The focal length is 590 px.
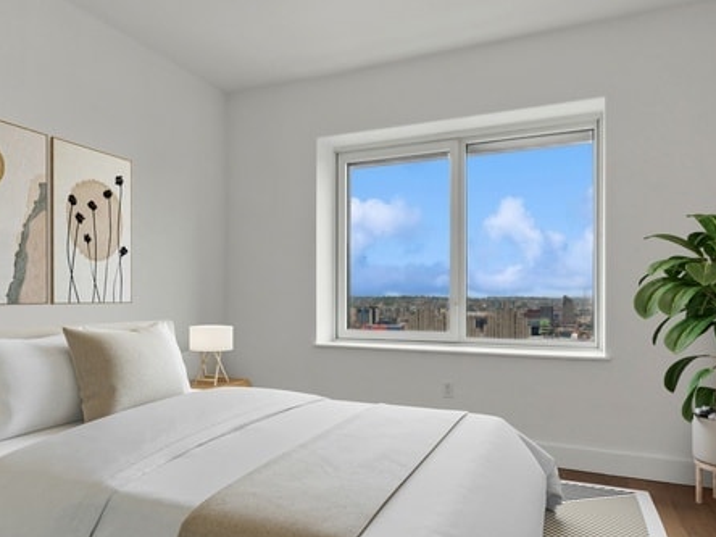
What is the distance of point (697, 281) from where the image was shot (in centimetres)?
297

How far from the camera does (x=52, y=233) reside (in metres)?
3.17

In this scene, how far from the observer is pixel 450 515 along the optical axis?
159 centimetres

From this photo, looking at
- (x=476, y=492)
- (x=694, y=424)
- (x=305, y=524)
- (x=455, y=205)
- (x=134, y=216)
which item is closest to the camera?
(x=305, y=524)

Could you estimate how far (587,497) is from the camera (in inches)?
126

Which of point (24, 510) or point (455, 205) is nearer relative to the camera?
point (24, 510)

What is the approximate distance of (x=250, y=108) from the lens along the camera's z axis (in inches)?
186

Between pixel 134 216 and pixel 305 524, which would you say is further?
pixel 134 216

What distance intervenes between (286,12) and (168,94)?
45.2 inches

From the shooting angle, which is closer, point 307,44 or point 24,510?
point 24,510

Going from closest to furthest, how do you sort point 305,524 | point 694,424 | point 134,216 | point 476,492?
point 305,524 → point 476,492 → point 694,424 → point 134,216

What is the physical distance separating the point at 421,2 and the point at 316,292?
6.96 feet

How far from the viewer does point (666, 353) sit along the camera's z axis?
3552 mm

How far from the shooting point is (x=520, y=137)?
4314 millimetres

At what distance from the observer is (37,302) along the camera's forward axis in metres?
3.08

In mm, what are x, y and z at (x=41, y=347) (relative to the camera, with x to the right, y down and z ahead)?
(-1454, 362, 2614)

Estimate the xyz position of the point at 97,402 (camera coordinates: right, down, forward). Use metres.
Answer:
(-1.16, 0.59, 2.53)

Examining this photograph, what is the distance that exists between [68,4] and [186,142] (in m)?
1.21

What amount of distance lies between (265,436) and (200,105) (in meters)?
3.06

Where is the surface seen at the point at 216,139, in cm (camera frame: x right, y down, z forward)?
(-114, -103, 468)

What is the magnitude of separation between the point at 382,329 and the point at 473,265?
87 cm

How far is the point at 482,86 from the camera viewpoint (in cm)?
402

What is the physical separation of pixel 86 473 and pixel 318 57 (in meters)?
3.22
